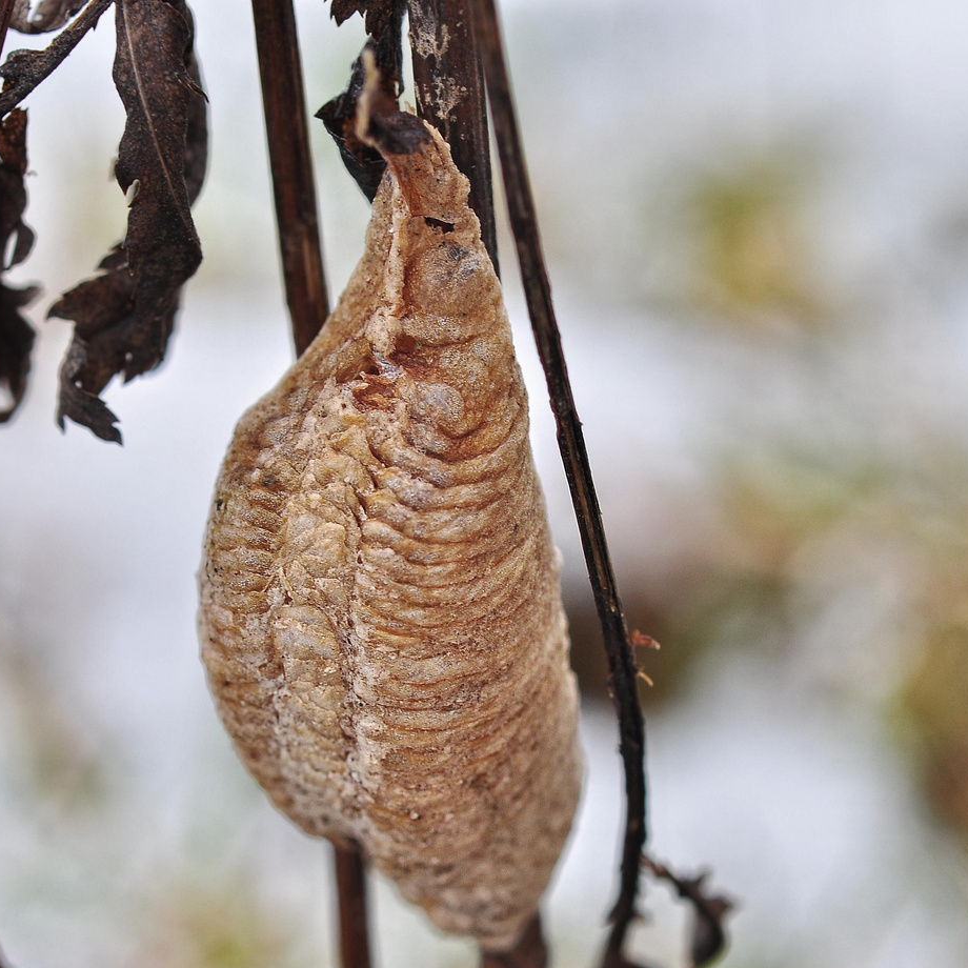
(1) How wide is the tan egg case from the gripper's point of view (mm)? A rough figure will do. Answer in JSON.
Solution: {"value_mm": 15}
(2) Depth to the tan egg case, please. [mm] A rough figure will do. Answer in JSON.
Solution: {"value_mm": 79}
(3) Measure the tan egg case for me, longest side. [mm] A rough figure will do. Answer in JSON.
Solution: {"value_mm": 34}
